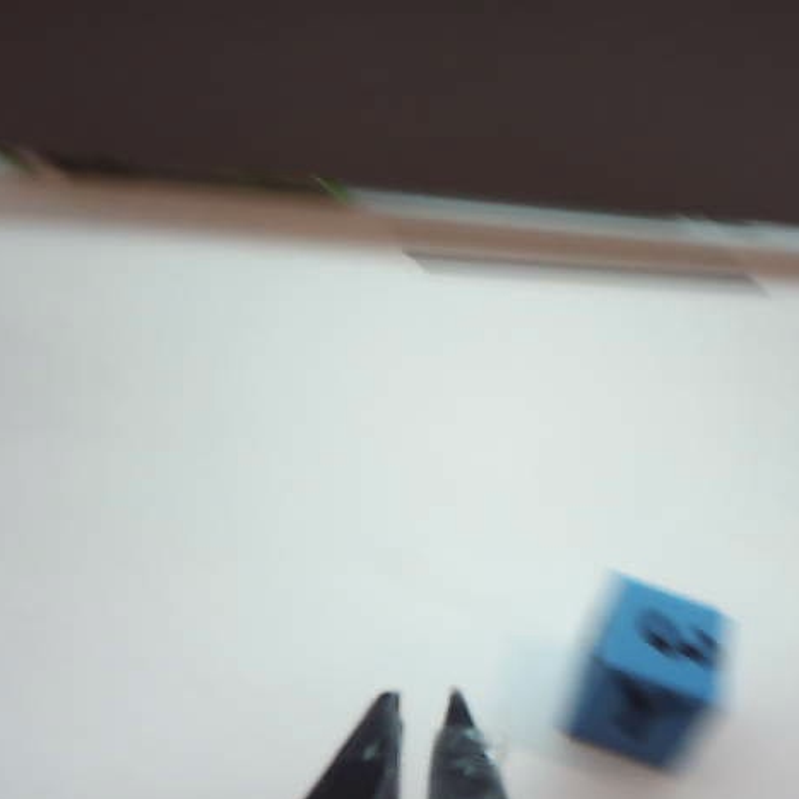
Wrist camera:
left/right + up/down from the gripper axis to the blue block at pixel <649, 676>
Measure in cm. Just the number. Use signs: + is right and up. (+6.7, -15.9)
